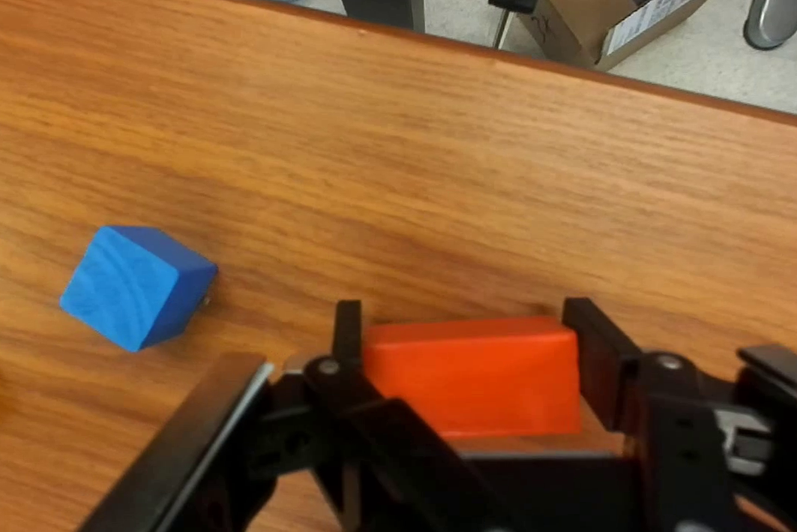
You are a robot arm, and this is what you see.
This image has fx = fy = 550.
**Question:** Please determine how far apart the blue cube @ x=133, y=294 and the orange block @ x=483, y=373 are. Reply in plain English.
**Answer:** ~11 cm

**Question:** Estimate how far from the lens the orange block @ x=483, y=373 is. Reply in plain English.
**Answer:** I'd estimate 15 cm.

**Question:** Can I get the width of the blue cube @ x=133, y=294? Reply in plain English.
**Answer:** My estimate is 4 cm.

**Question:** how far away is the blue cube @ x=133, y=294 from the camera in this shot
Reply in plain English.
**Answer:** That's 17 cm.

